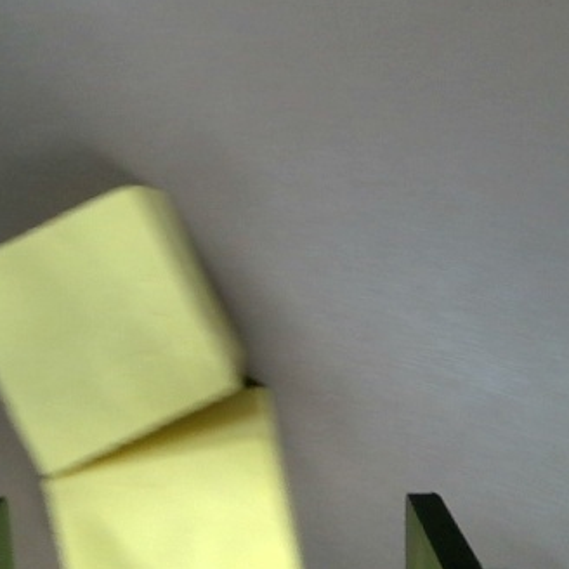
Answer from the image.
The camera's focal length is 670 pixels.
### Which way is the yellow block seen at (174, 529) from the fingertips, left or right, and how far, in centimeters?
left: 1.0 centimeters

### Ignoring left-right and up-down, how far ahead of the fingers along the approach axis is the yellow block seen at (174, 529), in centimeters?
1.4 centimeters

